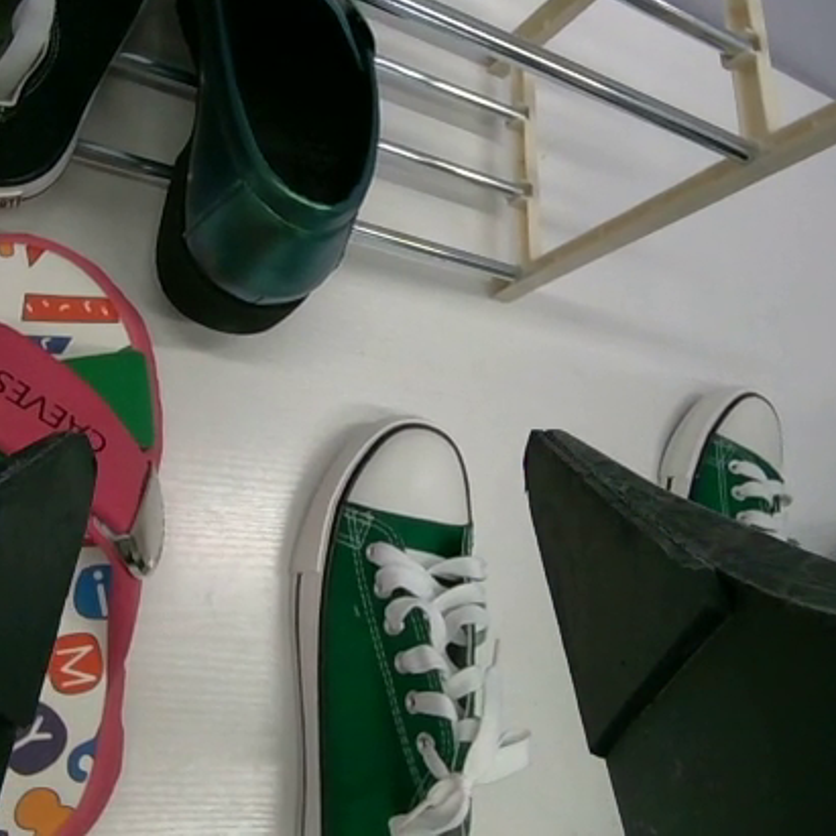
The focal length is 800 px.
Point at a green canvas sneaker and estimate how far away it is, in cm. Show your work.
Location: (725, 458)
Opposite edges: (677, 429), (781, 471)
Apparent size = √((781 − 677)² + (471 − 429)²) = 112 px
Physical size ≈ 7.2 cm
Distance from the camera = focal length × physical size ÷ apparent size = 800 × 7.2 ÷ 112 = 51.4 cm
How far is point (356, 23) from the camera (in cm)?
37.4
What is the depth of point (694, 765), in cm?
8.3
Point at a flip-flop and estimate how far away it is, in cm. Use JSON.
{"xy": [23, 346], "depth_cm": 29.5}
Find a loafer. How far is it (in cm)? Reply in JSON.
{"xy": [281, 230], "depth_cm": 31.0}
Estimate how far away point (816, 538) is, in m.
0.602
